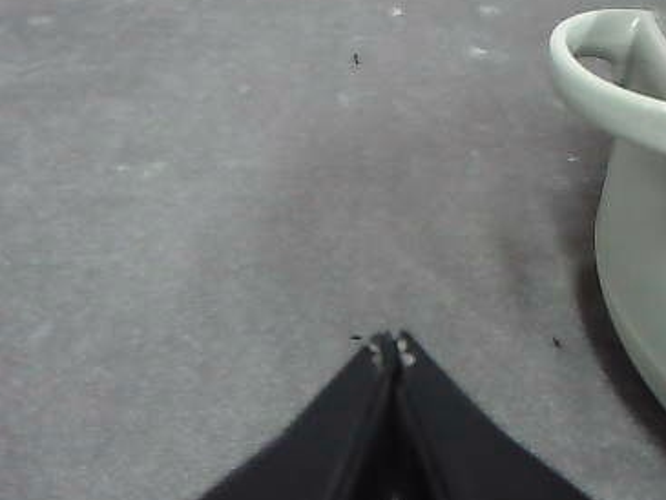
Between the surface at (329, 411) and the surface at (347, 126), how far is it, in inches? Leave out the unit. 13.7
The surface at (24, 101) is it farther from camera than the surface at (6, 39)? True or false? False
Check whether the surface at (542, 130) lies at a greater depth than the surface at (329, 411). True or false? True
